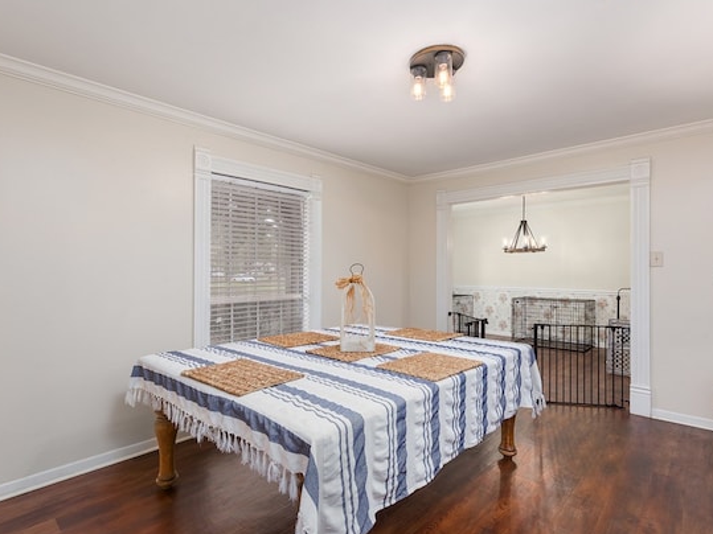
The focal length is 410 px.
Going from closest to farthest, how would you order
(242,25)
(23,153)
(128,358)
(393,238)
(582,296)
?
(242,25), (23,153), (128,358), (393,238), (582,296)

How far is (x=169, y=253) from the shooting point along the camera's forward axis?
9.32ft

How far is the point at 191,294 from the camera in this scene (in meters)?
2.96

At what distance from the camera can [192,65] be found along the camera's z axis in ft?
7.30

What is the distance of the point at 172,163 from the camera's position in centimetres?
286

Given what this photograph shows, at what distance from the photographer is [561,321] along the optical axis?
7.07 meters

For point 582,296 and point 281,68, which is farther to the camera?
point 582,296

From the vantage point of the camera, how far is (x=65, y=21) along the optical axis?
182 centimetres

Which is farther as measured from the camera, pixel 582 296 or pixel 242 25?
pixel 582 296

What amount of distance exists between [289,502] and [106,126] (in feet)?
8.16

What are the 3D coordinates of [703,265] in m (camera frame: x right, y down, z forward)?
(2.64, -0.01, 3.23)

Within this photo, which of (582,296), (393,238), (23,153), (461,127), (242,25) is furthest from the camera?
(582,296)

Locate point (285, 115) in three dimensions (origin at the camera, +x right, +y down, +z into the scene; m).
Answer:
(-0.52, -1.10, 2.97)

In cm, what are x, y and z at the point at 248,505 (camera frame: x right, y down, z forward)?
(-56, 124, 209)

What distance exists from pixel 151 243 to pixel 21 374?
1041 millimetres

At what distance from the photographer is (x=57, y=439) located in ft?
7.61

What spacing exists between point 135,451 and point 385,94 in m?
2.84

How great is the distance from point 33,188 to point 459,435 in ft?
8.53

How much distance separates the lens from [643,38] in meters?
2.01

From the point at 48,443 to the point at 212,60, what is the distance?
2.35 meters

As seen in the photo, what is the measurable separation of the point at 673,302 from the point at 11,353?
4.56m

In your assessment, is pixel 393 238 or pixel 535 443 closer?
pixel 535 443

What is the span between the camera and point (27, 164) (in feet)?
7.28
